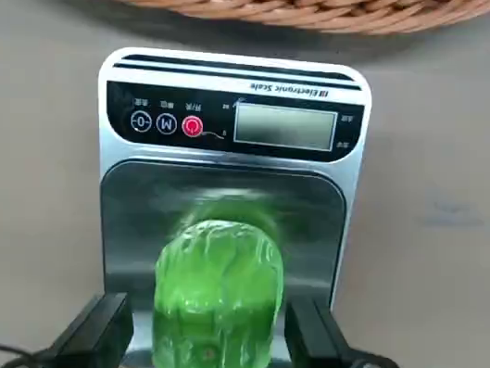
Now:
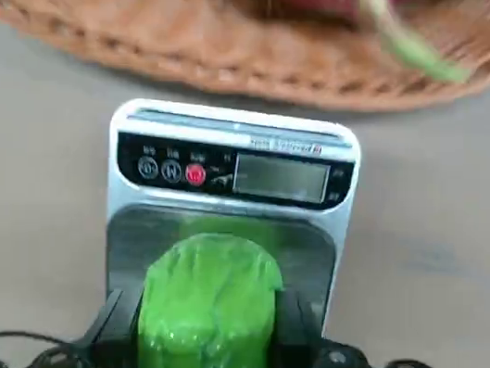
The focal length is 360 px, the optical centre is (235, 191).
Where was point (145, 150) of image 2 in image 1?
[137, 101]
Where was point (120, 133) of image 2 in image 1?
[109, 83]
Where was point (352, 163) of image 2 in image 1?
[362, 106]
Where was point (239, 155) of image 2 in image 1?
[239, 103]
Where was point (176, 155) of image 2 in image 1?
[170, 105]
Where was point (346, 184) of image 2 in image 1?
[356, 131]
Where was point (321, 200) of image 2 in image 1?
[329, 150]
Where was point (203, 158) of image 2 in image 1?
[200, 108]
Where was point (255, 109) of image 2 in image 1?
[254, 54]
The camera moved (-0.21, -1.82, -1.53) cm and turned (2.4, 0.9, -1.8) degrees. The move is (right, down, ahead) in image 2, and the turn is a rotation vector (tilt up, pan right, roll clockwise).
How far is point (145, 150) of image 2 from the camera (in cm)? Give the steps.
Same point in image 1: (137, 101)
Lens distortion: small
Corrected for the turn = (137, 101) rotated by (-2.4, -0.9, 1.8) degrees = (135, 113)
Disparity in y = 113 − 150 = -37 px
Pixels from centre = 113 − 191 = -78 px
Depth = (focal length × move down − pixels from centre × move ahead) ÷ disparity = (360 × (-1.82) − (-78) × (-1.53)) ÷ (-37) = (-655.2 − 119.34) ÷ (-37) = -774.54 ÷ (-37) = 20.9 cm
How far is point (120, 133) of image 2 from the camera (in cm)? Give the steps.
Same point in image 1: (109, 83)
Lens distortion: small
Corrected for the turn = (109, 83) rotated by (-2.4, -0.9, 1.8) degrees = (107, 95)
Disparity in y = 95 − 133 = -38 px
Pixels from centre = 95 − 191 = -96 px
Depth = (focal length × move down − pixels from centre × move ahead) ÷ disparity = (360 × (-1.82) − (-96) × (-1.53)) ÷ (-38) = (-655.2 − 146.88) ÷ (-38) = -802.08 ÷ (-38) = 21.1 cm
